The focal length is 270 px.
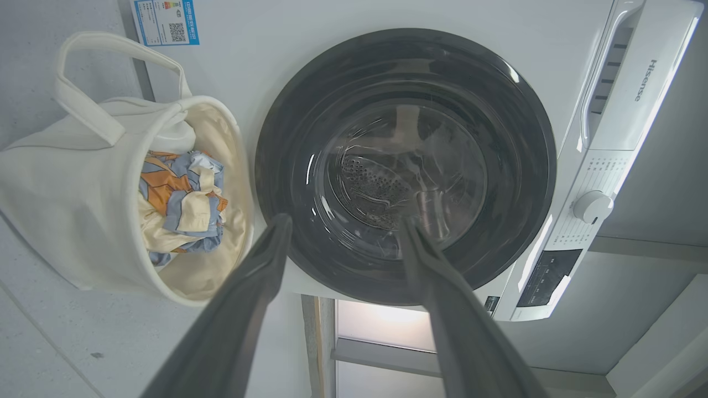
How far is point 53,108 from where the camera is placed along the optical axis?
0.355 m

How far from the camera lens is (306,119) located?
41.8 cm

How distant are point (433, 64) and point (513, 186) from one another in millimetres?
225

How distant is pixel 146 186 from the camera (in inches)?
13.27

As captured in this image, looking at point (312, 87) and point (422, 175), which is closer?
point (312, 87)

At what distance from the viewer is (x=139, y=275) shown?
306 mm

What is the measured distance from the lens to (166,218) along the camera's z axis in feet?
1.195

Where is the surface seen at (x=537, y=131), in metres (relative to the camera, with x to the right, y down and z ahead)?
(0.259, -0.086, 0.372)

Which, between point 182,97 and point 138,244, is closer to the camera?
point 138,244

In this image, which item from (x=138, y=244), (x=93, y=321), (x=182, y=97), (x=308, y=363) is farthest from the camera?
(x=308, y=363)

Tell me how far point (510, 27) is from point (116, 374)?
2.831 ft

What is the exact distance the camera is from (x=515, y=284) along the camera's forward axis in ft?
1.756

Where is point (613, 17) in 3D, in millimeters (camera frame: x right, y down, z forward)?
(334, -224, 323)

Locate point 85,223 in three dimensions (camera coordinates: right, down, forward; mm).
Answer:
(-280, 31, 282)

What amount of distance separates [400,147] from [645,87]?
352mm

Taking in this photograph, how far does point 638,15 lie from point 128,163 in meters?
0.617

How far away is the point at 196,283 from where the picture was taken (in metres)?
0.438

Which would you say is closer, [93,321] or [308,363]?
[93,321]

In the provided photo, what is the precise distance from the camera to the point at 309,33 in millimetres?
379

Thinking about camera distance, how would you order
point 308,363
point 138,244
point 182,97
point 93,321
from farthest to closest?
point 308,363 > point 93,321 > point 182,97 > point 138,244

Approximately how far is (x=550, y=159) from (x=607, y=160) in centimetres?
11.1

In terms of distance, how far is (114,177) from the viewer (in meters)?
0.267

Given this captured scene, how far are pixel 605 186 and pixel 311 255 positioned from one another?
51.5cm
